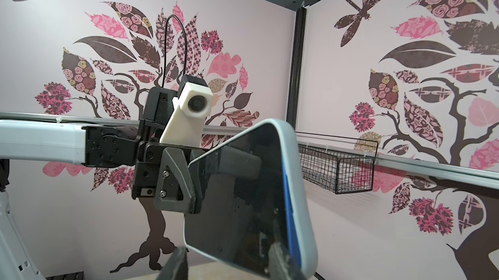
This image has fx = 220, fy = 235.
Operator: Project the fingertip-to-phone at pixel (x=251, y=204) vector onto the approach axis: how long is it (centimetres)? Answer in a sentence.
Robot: Ignoring sideways offset, the phone at pixel (x=251, y=204) is ahead of the fingertips along the tool axis by 2.9 cm.
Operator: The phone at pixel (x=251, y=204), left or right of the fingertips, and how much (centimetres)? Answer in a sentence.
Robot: For the fingers to line up with the phone at pixel (x=251, y=204), the hand should shift 1.1 cm to the right.
